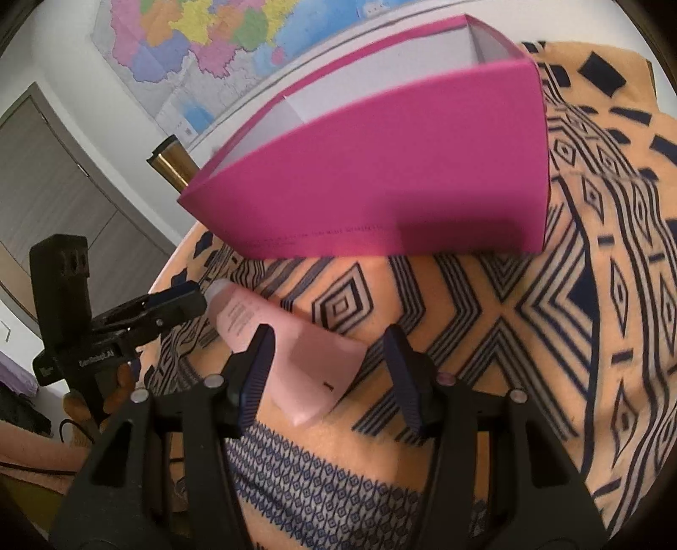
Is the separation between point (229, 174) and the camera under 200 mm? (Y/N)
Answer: Y
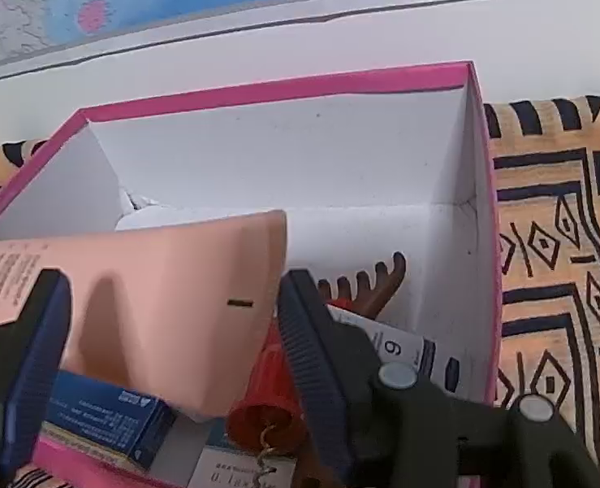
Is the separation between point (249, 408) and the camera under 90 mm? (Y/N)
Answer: N
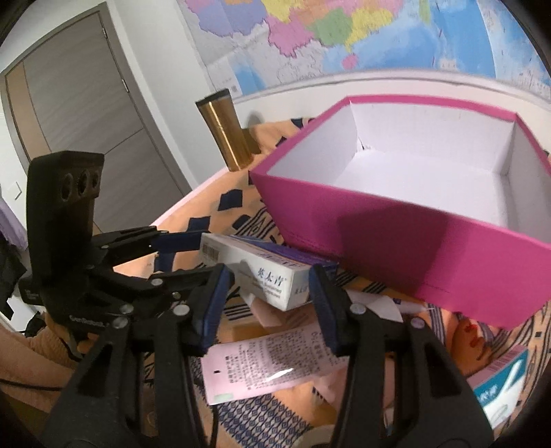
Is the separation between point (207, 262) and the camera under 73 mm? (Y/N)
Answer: N
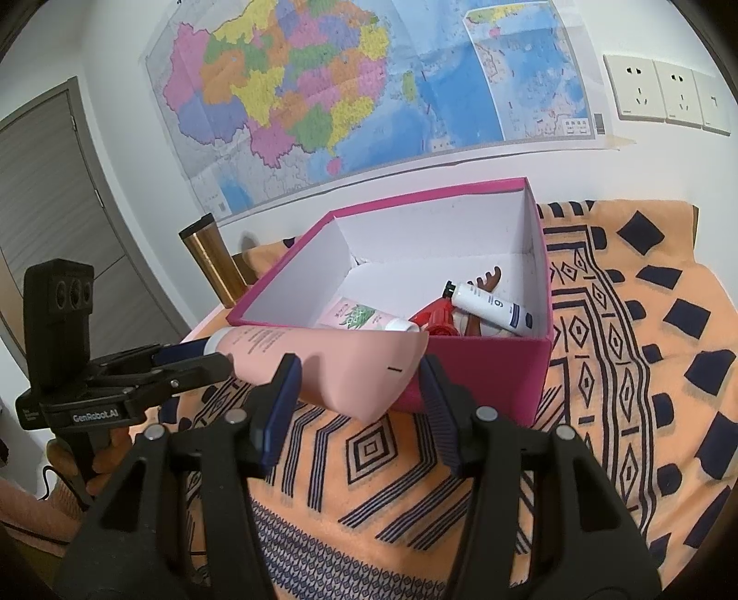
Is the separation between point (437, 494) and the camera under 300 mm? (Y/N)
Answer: Y
